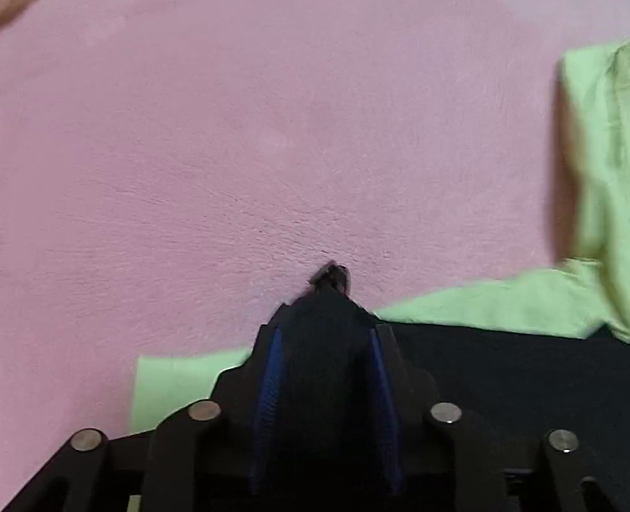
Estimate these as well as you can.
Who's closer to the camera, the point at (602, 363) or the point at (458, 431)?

point at (458, 431)

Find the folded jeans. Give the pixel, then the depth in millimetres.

not in frame

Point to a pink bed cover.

(258, 93)

